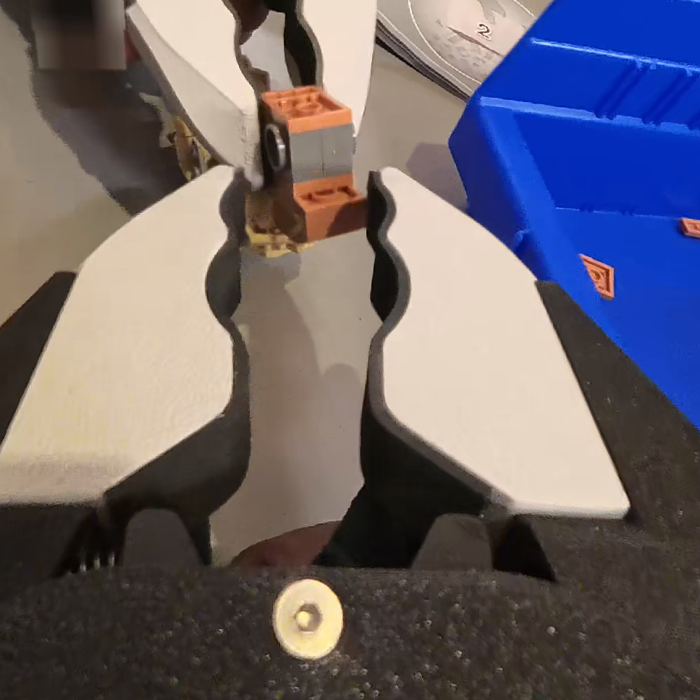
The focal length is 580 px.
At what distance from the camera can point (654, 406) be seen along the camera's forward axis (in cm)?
8.1

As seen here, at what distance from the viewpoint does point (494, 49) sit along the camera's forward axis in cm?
31.1

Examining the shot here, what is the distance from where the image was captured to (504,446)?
0.246 ft

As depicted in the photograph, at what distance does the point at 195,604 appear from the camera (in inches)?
2.22

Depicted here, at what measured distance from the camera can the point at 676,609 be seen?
0.065 meters

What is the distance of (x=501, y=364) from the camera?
8.4cm

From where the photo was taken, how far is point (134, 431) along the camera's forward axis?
0.072m

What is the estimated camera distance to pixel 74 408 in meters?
0.073

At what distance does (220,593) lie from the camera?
57 millimetres
